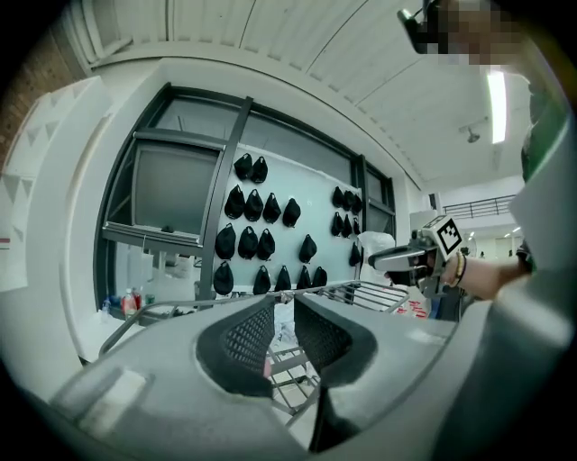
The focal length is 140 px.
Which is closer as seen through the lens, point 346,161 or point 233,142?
point 233,142

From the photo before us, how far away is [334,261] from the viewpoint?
144.1 centimetres

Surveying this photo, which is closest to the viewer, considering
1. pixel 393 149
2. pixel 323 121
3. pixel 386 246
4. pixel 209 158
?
pixel 386 246

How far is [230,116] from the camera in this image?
1.175 m

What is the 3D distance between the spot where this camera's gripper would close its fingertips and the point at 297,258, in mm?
1181

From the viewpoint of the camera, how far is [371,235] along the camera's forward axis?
1.030 metres

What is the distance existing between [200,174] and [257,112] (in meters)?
0.957

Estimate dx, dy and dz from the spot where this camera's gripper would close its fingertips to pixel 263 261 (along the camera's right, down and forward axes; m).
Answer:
(-0.181, 0.247, 1.014)

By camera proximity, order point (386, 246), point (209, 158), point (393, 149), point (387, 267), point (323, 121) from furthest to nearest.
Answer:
point (393, 149) → point (323, 121) → point (209, 158) → point (386, 246) → point (387, 267)

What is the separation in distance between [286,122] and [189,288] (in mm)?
1981

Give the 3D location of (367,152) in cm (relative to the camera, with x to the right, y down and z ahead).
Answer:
(123.6, -109.6, 169.6)

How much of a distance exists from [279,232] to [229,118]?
4.365ft

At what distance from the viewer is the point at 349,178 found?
183.3 cm

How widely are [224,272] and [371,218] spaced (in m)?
1.990

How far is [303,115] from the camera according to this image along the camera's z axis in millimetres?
1293

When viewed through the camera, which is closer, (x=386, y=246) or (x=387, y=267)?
(x=387, y=267)

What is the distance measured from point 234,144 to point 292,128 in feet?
2.805

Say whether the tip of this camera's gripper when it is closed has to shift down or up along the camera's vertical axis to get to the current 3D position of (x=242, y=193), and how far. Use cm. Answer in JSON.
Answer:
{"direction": "up", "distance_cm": 32.3}

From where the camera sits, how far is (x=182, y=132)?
829 millimetres

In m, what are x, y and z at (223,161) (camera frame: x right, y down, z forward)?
(-0.470, -0.499, 0.943)

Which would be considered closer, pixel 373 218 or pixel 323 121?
pixel 323 121

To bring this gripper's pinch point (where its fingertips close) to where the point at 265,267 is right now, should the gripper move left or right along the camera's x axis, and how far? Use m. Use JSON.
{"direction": "left", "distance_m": 0.165}

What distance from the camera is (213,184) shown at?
91.8 cm

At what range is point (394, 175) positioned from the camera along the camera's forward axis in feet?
6.691

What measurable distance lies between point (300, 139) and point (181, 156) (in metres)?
1.324

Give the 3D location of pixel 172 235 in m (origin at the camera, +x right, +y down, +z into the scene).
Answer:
(-0.778, 0.065, 0.795)

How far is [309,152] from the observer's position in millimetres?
1552
